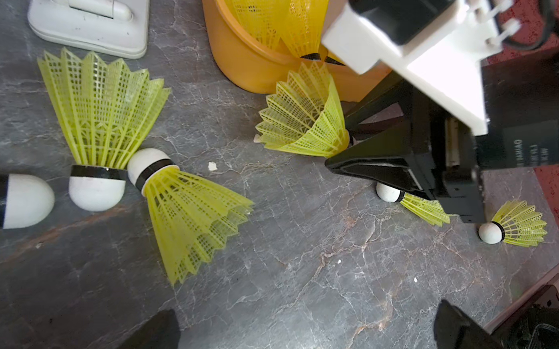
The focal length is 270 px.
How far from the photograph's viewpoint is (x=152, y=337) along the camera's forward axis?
0.09 m

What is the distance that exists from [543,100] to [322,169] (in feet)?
0.58

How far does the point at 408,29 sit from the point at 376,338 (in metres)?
0.24

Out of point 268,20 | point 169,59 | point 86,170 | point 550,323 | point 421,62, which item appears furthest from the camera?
point 550,323

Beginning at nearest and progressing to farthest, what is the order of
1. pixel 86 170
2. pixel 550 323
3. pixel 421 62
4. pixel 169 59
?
1. pixel 421 62
2. pixel 86 170
3. pixel 169 59
4. pixel 550 323

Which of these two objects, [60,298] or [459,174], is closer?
[459,174]

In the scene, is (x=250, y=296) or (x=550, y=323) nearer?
(x=250, y=296)

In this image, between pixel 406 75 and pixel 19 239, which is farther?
pixel 19 239

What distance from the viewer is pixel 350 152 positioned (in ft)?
0.60

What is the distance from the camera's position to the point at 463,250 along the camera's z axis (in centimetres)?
32.8

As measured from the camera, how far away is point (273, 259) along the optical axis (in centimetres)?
22.0

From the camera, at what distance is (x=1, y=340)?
150 mm

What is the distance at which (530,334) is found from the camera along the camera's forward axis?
30.9 cm

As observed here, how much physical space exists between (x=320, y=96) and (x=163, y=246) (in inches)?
5.19

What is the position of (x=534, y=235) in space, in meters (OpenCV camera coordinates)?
(0.346, 0.078, 0.331)

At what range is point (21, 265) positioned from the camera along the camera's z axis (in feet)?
0.53

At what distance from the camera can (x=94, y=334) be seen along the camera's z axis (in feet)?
0.54

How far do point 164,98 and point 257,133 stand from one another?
83mm

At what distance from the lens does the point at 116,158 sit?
0.17 m

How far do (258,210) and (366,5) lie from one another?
0.537 feet

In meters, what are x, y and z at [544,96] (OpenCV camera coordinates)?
(0.125, -0.035, 0.113)

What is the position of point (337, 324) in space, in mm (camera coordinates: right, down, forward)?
(50, 119, 226)

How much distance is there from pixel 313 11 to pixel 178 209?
20.9cm
